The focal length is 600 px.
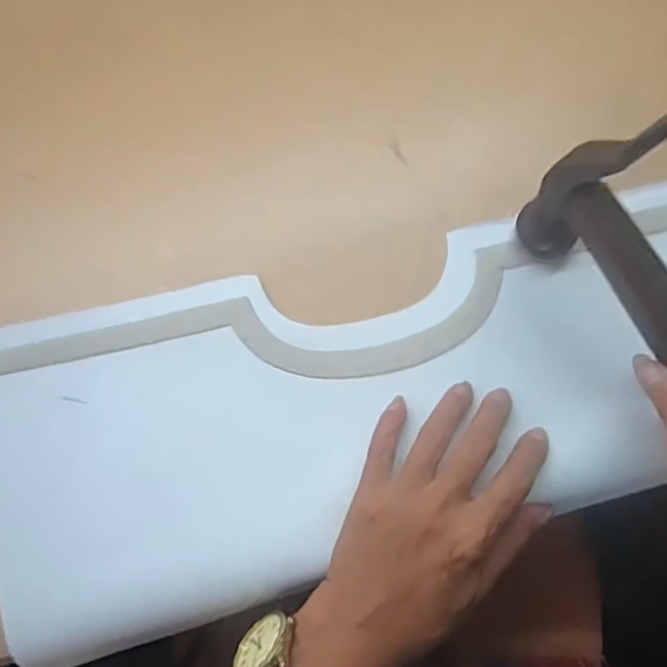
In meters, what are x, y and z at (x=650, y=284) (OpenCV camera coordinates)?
(0.138, -0.020, 0.267)

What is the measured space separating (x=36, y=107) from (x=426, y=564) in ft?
1.43

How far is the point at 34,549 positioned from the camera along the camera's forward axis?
298 millimetres

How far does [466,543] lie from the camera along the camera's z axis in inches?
10.29

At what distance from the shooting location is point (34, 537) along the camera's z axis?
300 mm

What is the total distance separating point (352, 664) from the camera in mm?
260

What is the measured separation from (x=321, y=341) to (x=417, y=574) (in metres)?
0.13

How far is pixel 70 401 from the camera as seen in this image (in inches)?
12.68

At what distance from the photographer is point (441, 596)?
0.857 feet

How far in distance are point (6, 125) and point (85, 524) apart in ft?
0.98

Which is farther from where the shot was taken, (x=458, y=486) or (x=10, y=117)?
(x=10, y=117)

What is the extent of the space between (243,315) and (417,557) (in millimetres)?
154

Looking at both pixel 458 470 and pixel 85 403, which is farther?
pixel 85 403

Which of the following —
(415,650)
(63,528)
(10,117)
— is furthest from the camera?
(10,117)

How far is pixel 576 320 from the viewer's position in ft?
1.05

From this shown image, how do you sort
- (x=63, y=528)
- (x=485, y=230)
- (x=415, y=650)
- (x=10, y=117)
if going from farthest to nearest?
(x=10, y=117) > (x=485, y=230) > (x=63, y=528) > (x=415, y=650)

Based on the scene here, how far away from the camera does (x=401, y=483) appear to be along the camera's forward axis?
281mm

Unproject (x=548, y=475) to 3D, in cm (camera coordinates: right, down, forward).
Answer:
(11.1, 7.4, 30.5)

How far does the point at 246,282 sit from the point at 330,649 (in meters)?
0.19

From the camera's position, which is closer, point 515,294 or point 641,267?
point 641,267

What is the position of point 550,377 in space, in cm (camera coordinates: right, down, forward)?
(11.4, 2.4, 31.6)

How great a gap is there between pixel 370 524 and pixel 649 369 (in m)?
0.15

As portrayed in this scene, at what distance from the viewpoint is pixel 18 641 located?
0.28 metres
